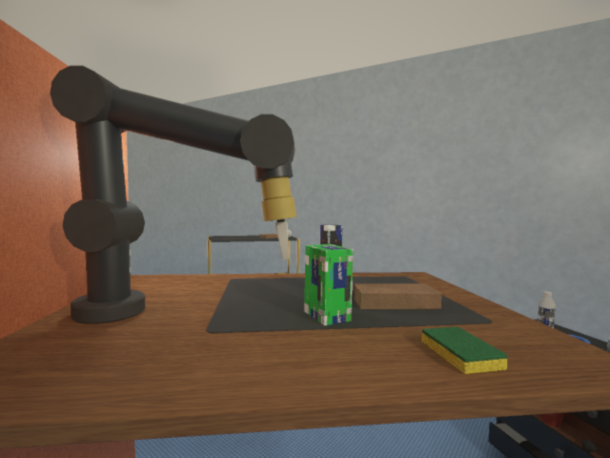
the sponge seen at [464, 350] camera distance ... 48.3 centimetres
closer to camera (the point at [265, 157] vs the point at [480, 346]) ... the point at [480, 346]
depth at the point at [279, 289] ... 89.8 centimetres
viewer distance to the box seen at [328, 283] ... 62.9 centimetres
